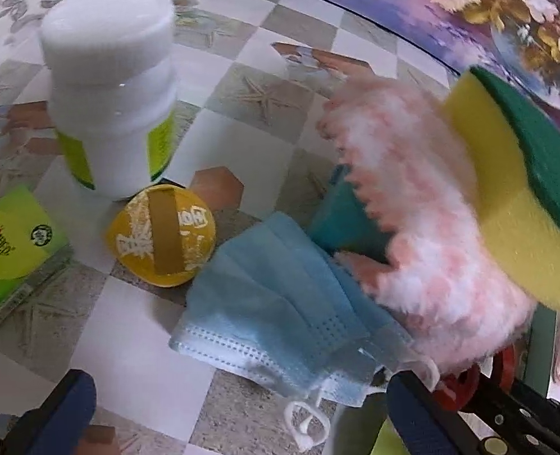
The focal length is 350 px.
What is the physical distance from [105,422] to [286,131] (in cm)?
20.3

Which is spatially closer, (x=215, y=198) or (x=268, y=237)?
(x=268, y=237)

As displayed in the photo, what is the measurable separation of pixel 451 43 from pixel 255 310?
0.39m

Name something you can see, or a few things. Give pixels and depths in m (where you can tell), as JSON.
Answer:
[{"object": "white jar", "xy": [112, 85], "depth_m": 0.104}, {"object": "green tissue pack", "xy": [6, 263], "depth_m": 0.120}, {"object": "fluffy pink cloth", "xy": [426, 249], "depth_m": 0.078}, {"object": "yellow-green sponge", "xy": [539, 192]}, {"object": "yellow round packet", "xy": [163, 236], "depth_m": 0.155}, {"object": "blue face mask", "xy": [285, 314], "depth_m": 0.127}]

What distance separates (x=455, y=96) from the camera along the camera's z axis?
13.0 cm

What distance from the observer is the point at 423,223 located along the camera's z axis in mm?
81

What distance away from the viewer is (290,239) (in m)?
0.15

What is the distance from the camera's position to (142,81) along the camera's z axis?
0.11m

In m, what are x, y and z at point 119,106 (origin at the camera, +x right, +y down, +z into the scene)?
(-0.058, -0.047, 0.113)

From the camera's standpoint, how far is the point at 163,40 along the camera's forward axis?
104mm

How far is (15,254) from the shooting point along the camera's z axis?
12.3cm

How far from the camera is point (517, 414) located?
0.377ft

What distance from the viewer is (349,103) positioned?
14.1 centimetres

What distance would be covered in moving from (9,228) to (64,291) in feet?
0.14

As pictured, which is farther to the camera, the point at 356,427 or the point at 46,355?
the point at 356,427

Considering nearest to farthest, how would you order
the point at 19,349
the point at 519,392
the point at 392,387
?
the point at 392,387
the point at 19,349
the point at 519,392

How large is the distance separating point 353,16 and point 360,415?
388 millimetres

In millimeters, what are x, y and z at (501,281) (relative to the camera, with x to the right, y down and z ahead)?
(69, 14, 90)
